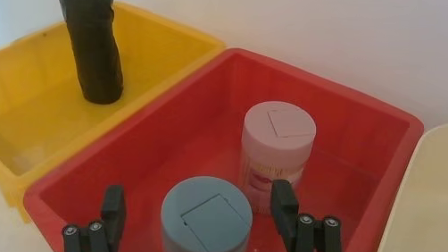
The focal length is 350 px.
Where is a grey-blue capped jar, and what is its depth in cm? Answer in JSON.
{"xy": [207, 219], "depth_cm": 18.6}
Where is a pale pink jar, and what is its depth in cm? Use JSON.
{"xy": [278, 141], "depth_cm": 23.3}
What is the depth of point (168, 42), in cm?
39.2
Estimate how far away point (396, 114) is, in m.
0.271
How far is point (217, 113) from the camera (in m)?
0.362
